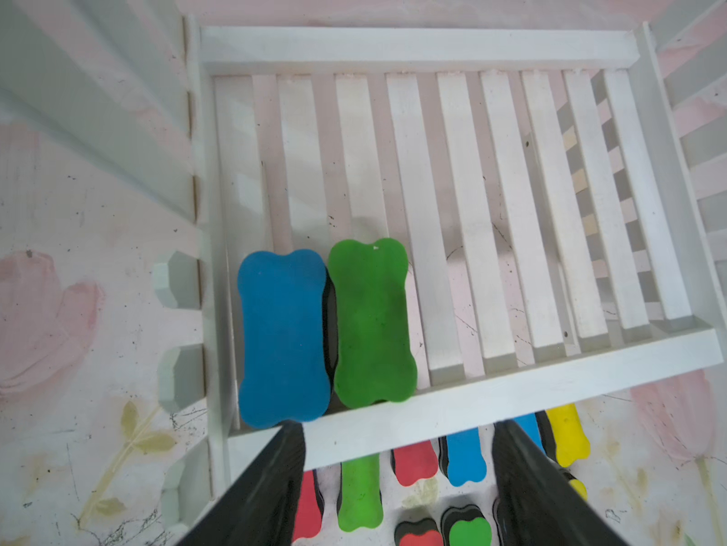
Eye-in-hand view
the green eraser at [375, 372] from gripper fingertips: 4.4 cm
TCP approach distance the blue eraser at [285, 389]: 3.3 cm
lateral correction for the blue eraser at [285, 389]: left
